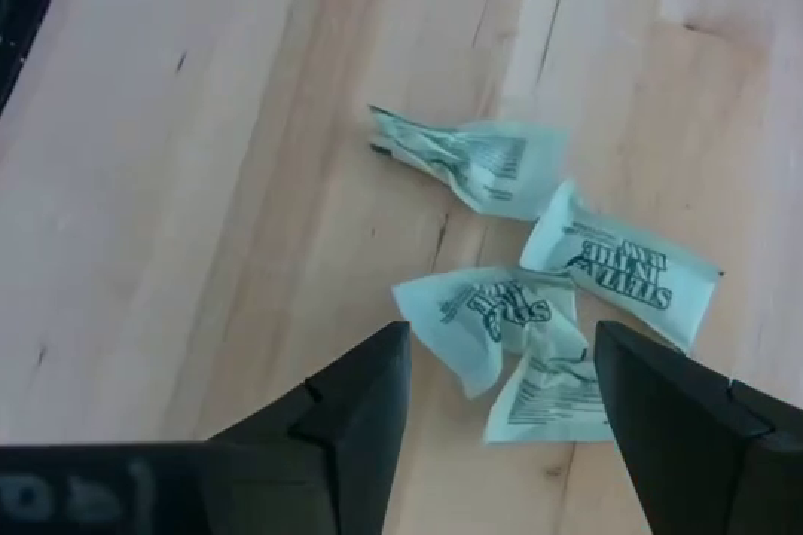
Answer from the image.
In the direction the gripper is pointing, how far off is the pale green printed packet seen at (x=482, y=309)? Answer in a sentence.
In the pointing direction, the distance still to close between the jaws and the pale green printed packet seen at (x=482, y=309) is 0.8 in.
